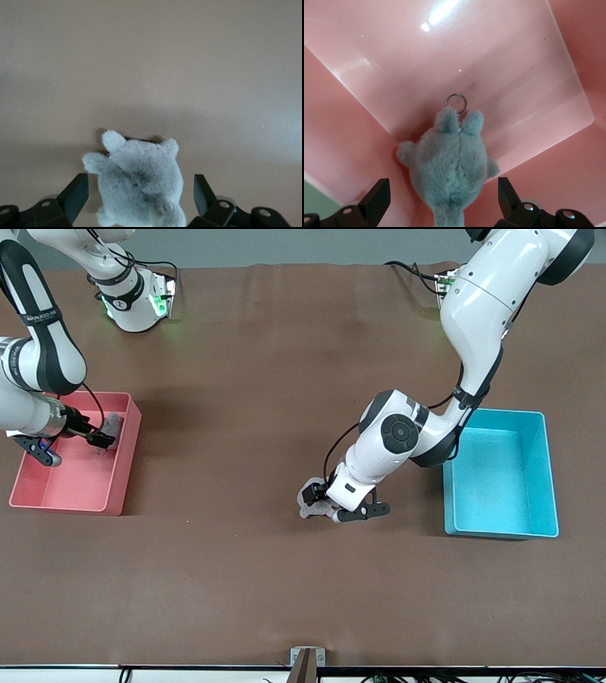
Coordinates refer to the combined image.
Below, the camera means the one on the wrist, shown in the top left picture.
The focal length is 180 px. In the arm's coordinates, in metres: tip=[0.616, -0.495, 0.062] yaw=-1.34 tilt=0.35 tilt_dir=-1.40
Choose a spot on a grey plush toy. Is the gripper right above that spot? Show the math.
Grey plush toy: pixel (139, 179)
Where the gripper would land: (139, 181)
Gap right in the picture ~ 0.001 m
Gap up in the picture ~ 0.001 m
Picture right, in the arm's axes = (cos(yaw), sin(yaw)) = (cos(-1.34), sin(-1.34)) = (0.229, -0.973)
Picture up, in the arm's axes = (-sin(yaw), cos(yaw)) = (0.973, 0.229)
Move = gap right * picture right + gap up * picture up = 0.001 * (0.229, -0.973) + 0.001 * (0.973, 0.229) = (0.001, -0.001) m
New position = tip + move = (0.616, -0.495) + (0.001, -0.001) = (0.617, -0.496) m
Distance to move = sqrt(0.001**2 + (-0.001)**2) = 0.001 m
Lined up (within 0.02 m)? 0.001 < 0.02, so yes
